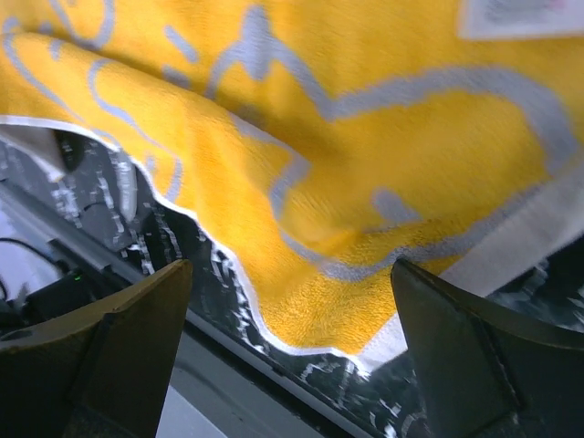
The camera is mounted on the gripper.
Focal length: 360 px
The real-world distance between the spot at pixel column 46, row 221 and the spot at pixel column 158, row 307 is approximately 44.4 cm.
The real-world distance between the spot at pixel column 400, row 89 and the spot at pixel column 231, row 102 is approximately 8.2 cm.
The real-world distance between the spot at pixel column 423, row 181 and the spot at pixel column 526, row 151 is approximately 3.1 cm.
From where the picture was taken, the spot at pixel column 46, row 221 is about 45.8 cm away.
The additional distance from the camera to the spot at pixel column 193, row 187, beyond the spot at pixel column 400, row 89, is 7.4 cm.
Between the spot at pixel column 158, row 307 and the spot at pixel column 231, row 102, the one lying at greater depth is the spot at pixel column 231, row 102.
